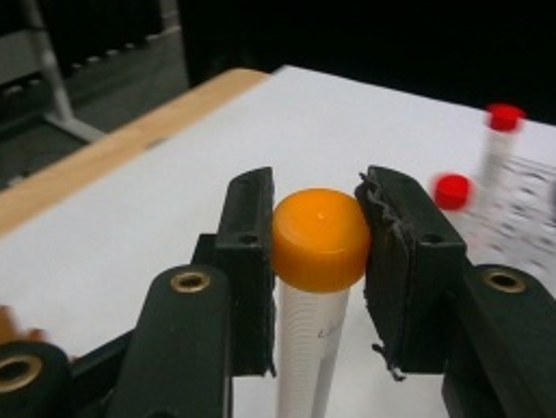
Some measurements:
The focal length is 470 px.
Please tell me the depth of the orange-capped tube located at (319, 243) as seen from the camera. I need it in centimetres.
8.2

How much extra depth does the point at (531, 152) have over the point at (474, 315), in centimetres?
43.1

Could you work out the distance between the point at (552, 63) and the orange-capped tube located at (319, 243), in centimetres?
96.9

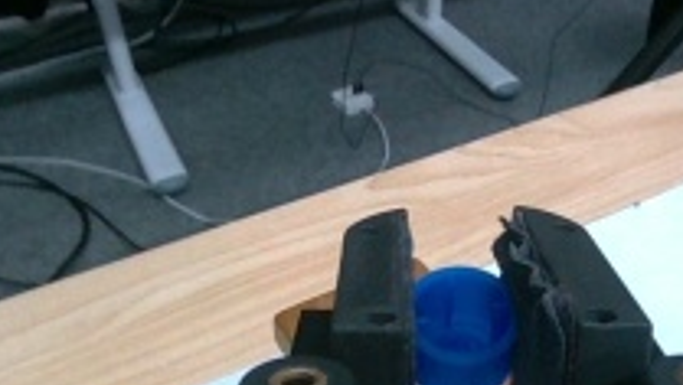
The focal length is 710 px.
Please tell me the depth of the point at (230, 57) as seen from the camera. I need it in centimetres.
173.5

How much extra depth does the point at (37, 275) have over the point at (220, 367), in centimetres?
92.5

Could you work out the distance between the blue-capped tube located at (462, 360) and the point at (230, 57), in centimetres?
170.6

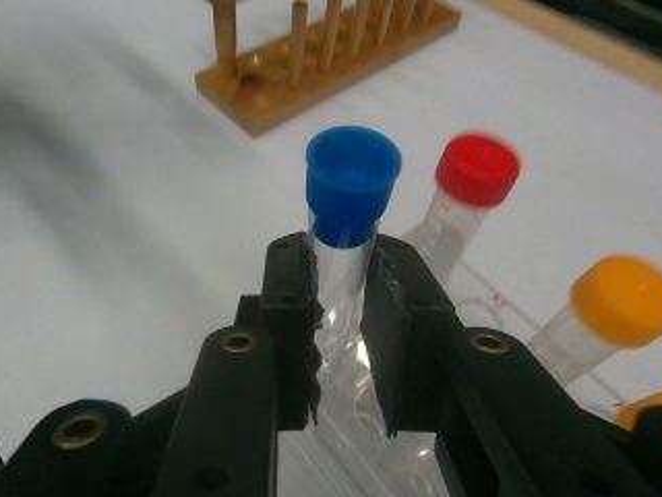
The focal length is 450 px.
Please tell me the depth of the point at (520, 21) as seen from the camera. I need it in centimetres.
47.9

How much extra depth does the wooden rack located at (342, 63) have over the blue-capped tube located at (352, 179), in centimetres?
26.8

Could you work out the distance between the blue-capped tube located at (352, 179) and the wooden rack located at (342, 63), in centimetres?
29.7

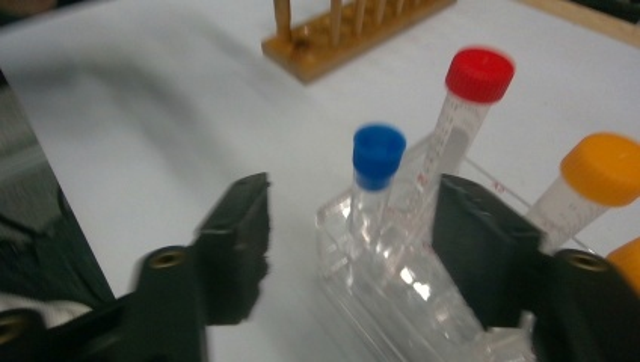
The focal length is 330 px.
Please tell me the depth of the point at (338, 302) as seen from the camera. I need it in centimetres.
18.7

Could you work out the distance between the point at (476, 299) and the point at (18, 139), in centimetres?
151.3

